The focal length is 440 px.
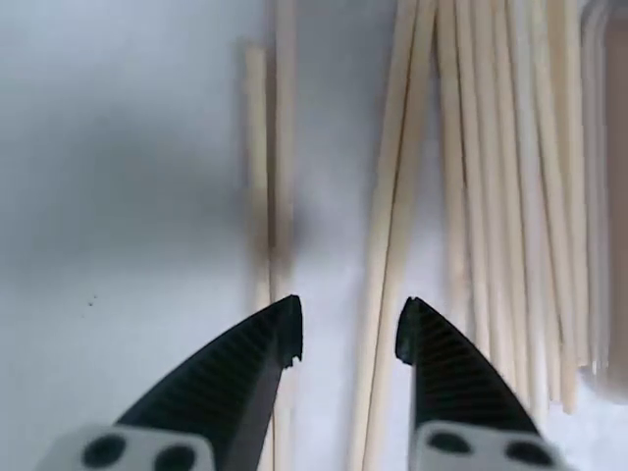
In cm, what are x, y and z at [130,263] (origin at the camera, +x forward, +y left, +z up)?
(14.3, 6.2, -0.9)

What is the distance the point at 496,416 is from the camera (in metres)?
0.084

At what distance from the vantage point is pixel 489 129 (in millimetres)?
148

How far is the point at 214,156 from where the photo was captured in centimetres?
13.9

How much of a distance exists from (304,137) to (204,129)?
1.23 inches

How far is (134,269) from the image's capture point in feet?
0.470

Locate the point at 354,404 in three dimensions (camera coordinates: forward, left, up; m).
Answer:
(0.165, -0.012, -0.063)

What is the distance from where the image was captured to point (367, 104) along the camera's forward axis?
143mm

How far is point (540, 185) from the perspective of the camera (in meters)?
0.155

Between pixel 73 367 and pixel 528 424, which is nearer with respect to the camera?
pixel 528 424

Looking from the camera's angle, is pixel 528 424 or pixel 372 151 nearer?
pixel 528 424

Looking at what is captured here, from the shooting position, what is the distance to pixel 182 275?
14.6 centimetres

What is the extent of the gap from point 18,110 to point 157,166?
0.135 feet

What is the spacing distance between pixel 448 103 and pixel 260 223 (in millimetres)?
73

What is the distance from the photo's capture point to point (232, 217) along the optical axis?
0.144 meters

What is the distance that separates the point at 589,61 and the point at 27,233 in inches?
7.39

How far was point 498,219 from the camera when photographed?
0.155 metres

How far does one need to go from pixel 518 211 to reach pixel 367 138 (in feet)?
0.197

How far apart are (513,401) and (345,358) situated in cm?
7.9

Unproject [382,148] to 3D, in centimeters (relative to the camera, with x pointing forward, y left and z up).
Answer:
(14.6, -2.0, 2.9)
